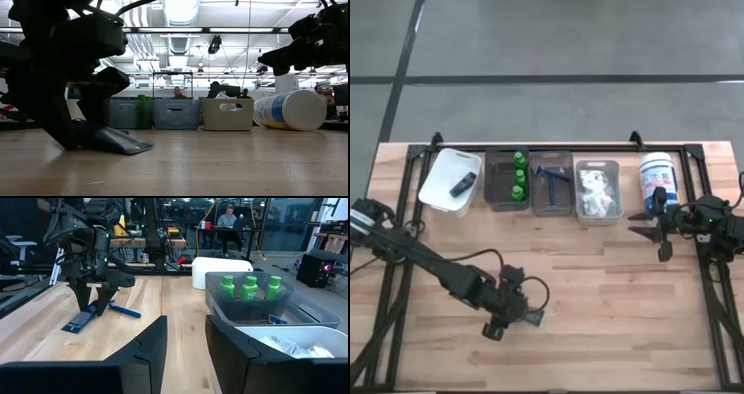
Is the blue razor @ x=126, y=311 still farther away than 20 cm along the line the tool tip is pointing? Return a boolean. True
The blue razor @ x=126, y=311 — left of the gripper or not? Return a boolean. True
